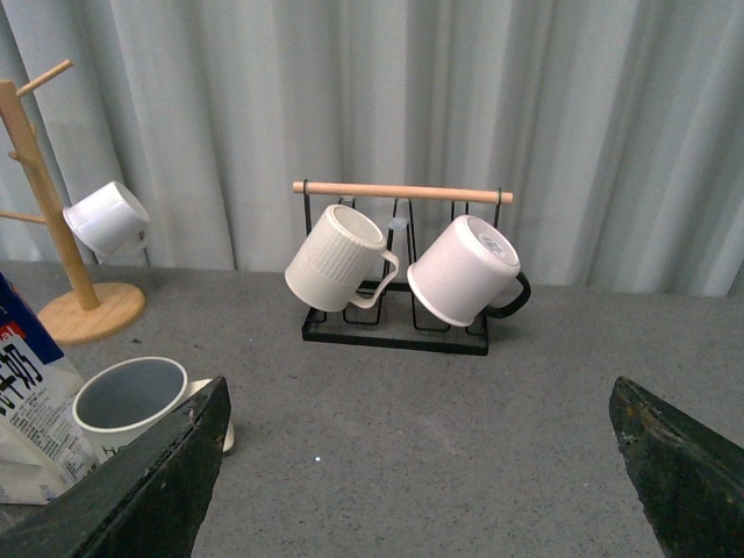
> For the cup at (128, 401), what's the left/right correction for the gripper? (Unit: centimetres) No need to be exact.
21 centimetres to the left
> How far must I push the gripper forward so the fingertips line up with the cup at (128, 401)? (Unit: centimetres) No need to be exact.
21 centimetres
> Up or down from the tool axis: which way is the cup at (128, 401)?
down
